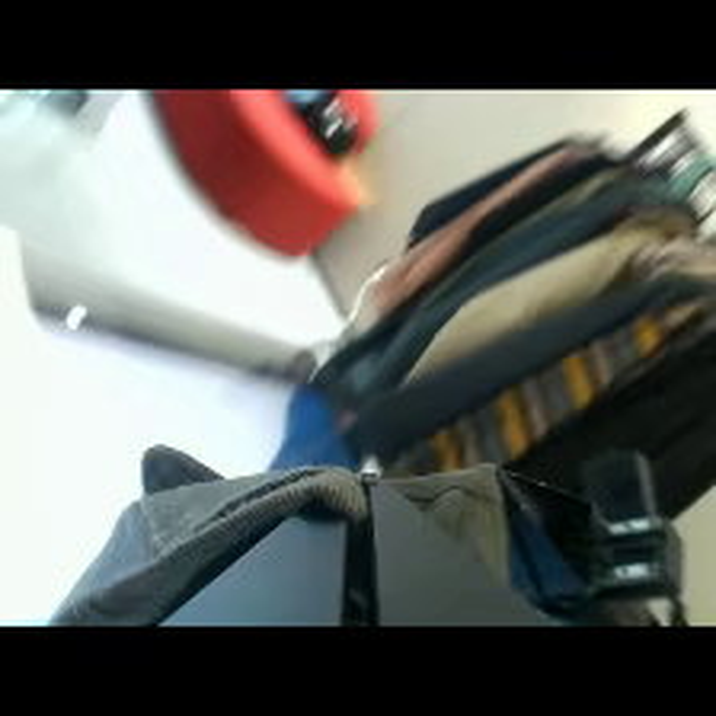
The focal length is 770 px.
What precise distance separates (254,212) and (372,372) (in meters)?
1.21

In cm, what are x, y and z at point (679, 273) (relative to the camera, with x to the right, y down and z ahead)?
(51.0, -14.4, 113.4)

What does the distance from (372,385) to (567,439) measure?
34.6 cm

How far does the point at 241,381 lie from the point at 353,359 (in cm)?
28.6

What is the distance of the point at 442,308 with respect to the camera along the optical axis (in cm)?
129.9

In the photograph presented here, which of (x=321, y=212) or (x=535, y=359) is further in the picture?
(x=321, y=212)

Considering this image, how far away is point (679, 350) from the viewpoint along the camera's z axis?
1.09 meters

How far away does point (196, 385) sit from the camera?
3.562ft

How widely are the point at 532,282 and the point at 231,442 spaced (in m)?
0.55

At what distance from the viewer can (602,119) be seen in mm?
2316

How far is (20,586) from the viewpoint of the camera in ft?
2.13

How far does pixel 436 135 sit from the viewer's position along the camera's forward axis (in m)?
2.68

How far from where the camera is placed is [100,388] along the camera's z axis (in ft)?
3.00

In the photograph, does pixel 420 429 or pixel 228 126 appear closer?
pixel 420 429

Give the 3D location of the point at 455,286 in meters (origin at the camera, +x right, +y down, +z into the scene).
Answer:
(0.213, -0.149, 1.346)

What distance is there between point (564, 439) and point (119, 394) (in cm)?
63.4

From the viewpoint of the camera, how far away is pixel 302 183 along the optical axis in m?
2.35

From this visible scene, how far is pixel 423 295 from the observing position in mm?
1382

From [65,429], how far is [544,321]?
0.73 metres

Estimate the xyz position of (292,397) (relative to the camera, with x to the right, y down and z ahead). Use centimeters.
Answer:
(-6.9, 4.6, 128.8)

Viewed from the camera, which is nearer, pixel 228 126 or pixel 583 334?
pixel 583 334
